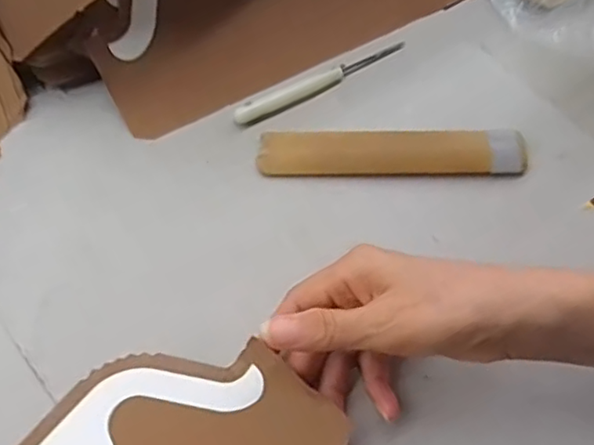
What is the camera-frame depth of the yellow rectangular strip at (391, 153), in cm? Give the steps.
Edge pixels: (258, 153), (527, 153)
Real size parallel to the image plane: about 17.4 cm
Apparent size = 527 - 258 = 269 px
Focal length: about 630 px
Depth = focal length * real size / apparent size = 630 * 17.4 / 269 = 40.8 cm
